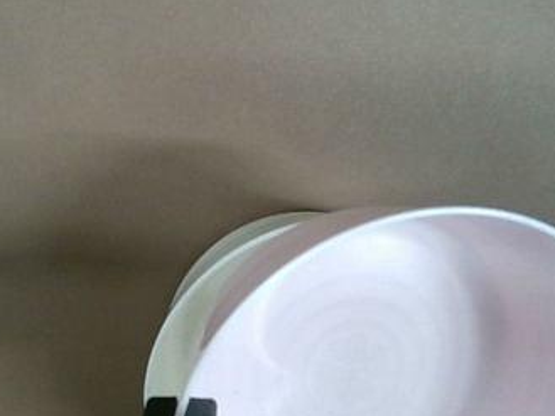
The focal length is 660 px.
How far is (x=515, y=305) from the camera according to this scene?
188 mm

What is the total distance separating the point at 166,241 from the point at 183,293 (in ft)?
0.067

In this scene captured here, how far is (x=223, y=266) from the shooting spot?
8.51 inches

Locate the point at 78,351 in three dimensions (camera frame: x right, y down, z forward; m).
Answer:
(-0.072, 0.052, 0.231)

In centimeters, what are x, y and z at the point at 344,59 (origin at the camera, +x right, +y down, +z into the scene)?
(2.2, -5.1, 22.6)

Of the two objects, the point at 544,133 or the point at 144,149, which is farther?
the point at 544,133

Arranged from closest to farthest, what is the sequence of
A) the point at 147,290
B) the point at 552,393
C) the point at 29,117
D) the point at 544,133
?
1. the point at 552,393
2. the point at 29,117
3. the point at 147,290
4. the point at 544,133

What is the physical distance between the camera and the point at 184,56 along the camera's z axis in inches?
8.41

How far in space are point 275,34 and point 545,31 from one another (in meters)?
0.098

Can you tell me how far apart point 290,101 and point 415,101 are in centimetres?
4.5

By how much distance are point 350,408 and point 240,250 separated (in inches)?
2.42

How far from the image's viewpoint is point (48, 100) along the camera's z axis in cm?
20.7

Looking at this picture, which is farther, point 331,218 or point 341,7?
point 341,7

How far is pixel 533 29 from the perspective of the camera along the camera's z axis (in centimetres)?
24.0

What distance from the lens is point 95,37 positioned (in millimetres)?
205

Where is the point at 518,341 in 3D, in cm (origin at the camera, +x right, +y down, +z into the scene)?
(6.8, 3.8, 19.0)

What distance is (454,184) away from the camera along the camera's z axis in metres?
0.248

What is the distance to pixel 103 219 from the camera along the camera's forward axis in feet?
0.725

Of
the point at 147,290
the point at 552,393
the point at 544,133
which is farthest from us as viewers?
the point at 544,133

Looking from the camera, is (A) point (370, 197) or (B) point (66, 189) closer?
(B) point (66, 189)

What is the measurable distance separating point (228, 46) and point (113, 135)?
0.048m

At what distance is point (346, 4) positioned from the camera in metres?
0.221
